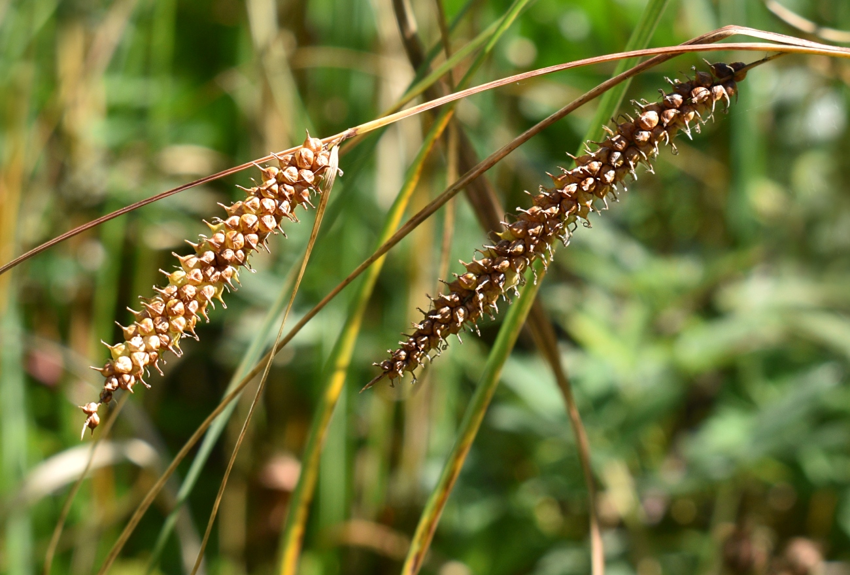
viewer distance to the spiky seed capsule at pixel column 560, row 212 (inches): 4.1
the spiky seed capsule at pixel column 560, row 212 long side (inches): 2.1
